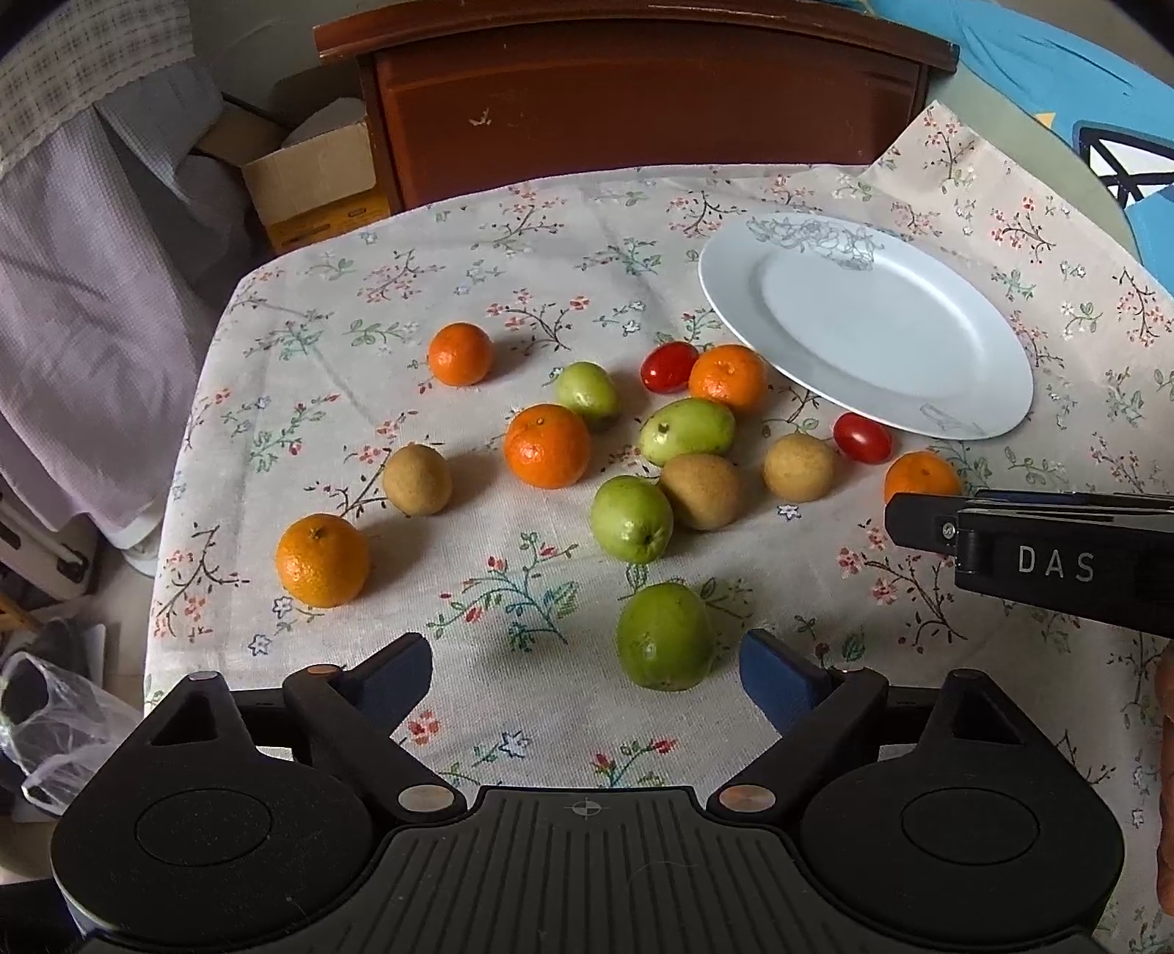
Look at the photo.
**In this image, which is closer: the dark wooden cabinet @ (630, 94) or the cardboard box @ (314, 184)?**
dark wooden cabinet

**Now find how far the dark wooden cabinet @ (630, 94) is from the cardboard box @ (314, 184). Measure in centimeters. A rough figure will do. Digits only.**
29

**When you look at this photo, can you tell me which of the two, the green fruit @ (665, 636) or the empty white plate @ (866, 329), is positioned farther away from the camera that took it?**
empty white plate

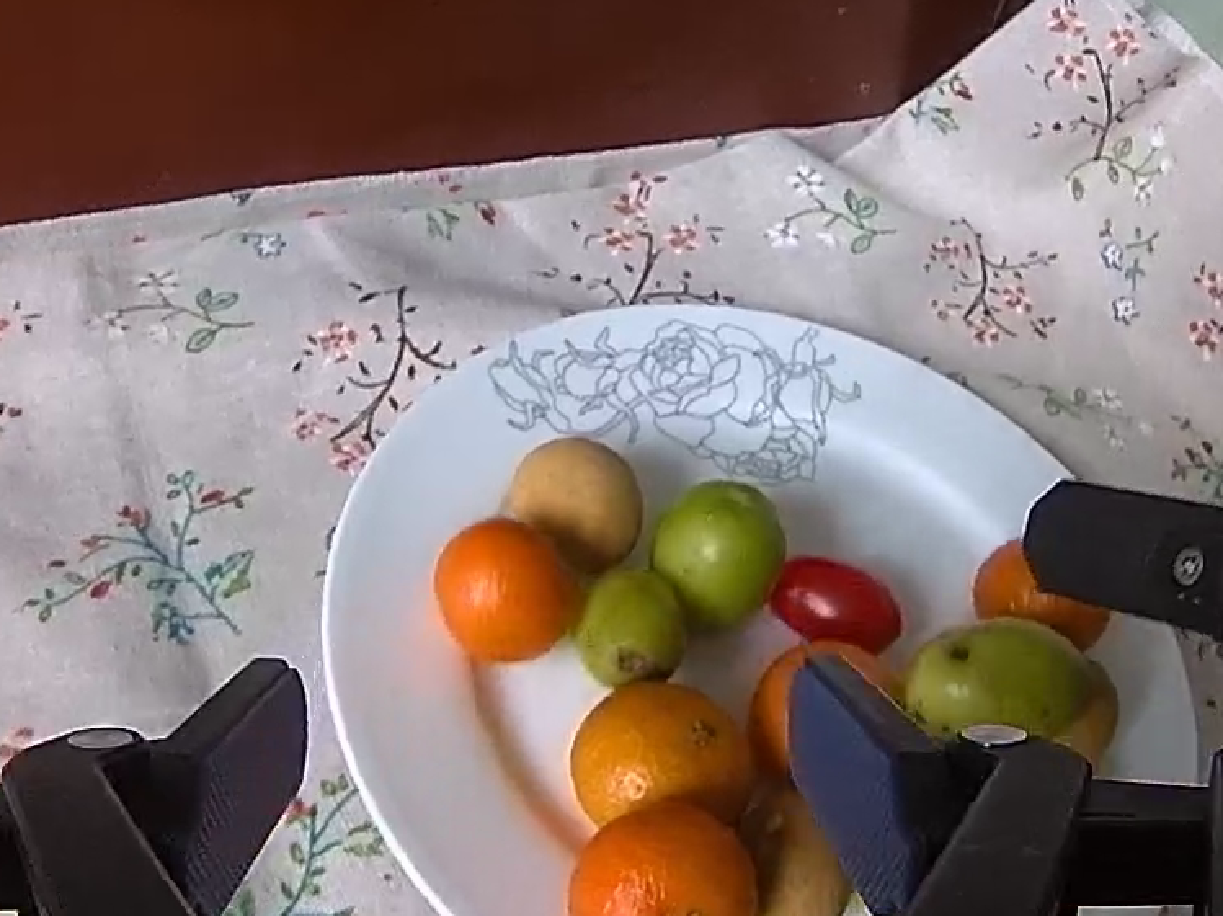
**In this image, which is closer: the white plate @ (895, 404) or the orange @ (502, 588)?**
orange

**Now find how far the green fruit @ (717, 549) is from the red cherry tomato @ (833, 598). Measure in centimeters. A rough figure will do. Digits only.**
3

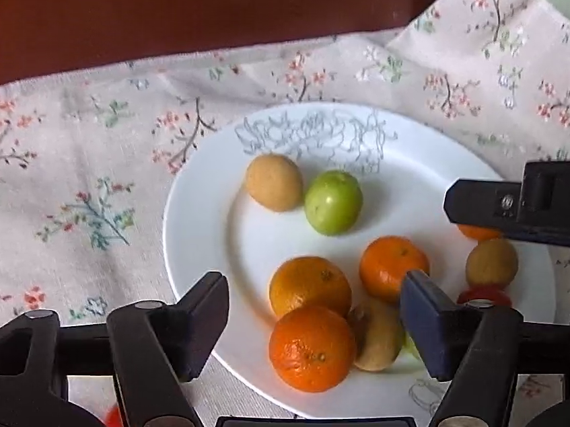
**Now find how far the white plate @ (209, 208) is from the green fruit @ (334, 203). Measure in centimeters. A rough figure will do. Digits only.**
6

